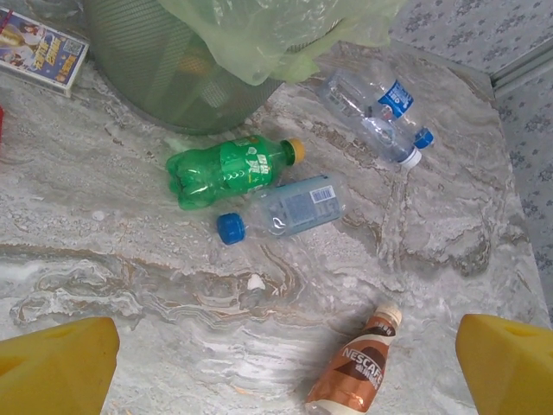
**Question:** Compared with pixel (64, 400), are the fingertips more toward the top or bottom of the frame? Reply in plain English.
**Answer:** The fingertips are closer to the top edge than pixel (64, 400).

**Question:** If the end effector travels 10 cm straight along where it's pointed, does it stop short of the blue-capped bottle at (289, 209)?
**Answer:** yes

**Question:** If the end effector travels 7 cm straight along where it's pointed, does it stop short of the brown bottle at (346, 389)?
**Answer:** yes

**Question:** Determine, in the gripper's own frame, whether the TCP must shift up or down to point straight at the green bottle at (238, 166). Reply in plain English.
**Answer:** For pointing at the green bottle at (238, 166), the required vertical shift in the gripper's frame is down.

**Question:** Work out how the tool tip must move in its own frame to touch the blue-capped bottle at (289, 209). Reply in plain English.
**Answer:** Go 0.5 cm to the right, 8.8 cm down and 26.2 cm forward.

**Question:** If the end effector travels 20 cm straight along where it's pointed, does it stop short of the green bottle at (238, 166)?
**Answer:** yes

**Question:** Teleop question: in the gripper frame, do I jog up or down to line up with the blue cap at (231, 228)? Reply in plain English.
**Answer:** To aim directly at the blue cap at (231, 228), the end effector must shift, in its own frame, down.

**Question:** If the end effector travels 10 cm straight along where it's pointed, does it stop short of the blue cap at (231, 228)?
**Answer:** yes

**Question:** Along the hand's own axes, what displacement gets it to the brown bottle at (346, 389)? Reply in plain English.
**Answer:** The hand-frame displacement from the fingertips to the brown bottle at (346, 389) is 6.4 cm to the right, 24.4 cm down and 16.3 cm forward.

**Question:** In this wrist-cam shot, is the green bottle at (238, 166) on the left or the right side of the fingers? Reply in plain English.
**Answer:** Easy: left.

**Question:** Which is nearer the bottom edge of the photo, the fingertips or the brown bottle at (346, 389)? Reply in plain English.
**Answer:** The brown bottle at (346, 389) is closer to the bottom edge than the fingertips.

